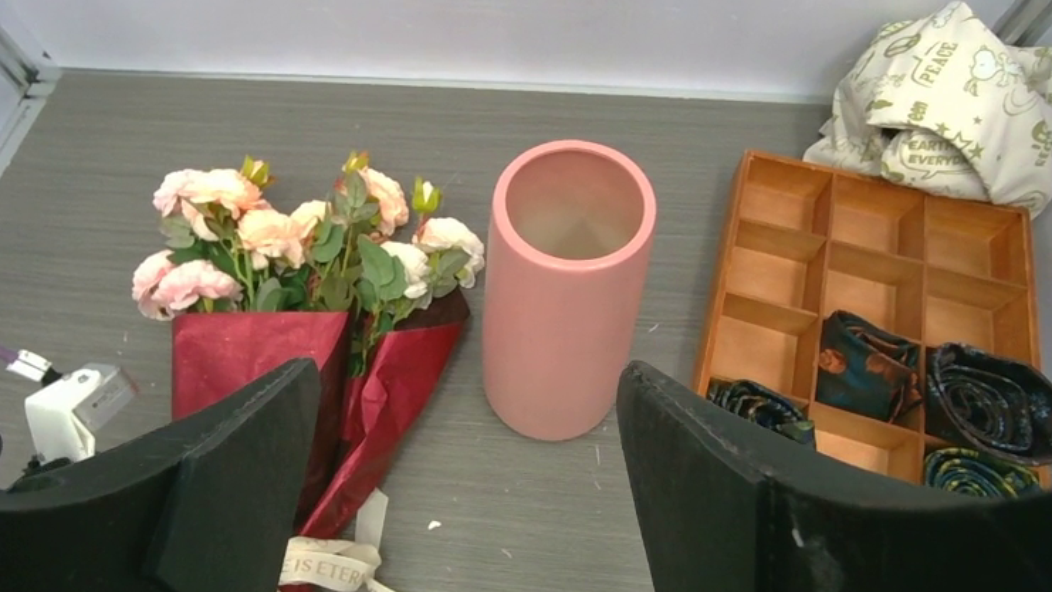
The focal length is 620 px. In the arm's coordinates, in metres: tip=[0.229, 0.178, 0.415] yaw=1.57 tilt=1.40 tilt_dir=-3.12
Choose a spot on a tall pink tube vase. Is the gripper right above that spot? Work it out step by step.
Tall pink tube vase: pixel (572, 200)
Spot straight below the gripper: (512, 570)
Offset right in the image ≈ 0.050 m
Offset up in the image ≈ 0.185 m
Image right, in the arm's axes = (cos(yaw), sin(yaw)) = (cos(1.57), sin(1.57)) = (0.001, 1.000)
Image up, in the arm's axes = (-sin(yaw), cos(yaw)) = (-1.000, 0.001)
Move = offset right * image right + offset up * image up = 0.050 * (0.001, 1.000) + 0.185 * (-1.000, 0.001) = (-0.185, 0.050) m
Target = tip + move = (0.229, 0.178) + (-0.185, 0.050) = (0.044, 0.228) m
Length of the move = sqrt((-0.185)^2 + 0.050^2) = 0.192 m
Lined up (within 0.02 m)? 0.192 >= 0.02, so no
